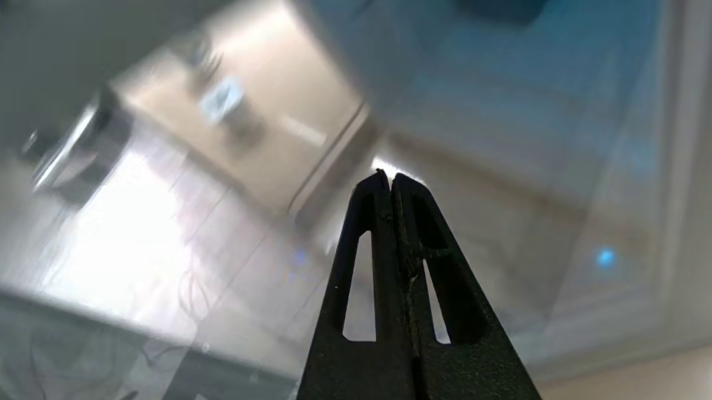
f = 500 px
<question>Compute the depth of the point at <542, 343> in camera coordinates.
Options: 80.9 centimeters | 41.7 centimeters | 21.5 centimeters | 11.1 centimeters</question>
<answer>41.7 centimeters</answer>
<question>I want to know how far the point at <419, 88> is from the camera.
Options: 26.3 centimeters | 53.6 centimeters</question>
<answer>53.6 centimeters</answer>
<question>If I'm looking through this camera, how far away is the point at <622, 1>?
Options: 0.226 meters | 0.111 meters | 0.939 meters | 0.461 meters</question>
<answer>0.461 meters</answer>
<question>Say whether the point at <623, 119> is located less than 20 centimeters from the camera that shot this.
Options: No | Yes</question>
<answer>No</answer>
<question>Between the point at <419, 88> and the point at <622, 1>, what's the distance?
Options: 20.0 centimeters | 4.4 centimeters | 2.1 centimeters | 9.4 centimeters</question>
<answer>20.0 centimeters</answer>
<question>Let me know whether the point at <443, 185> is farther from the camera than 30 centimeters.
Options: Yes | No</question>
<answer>Yes</answer>
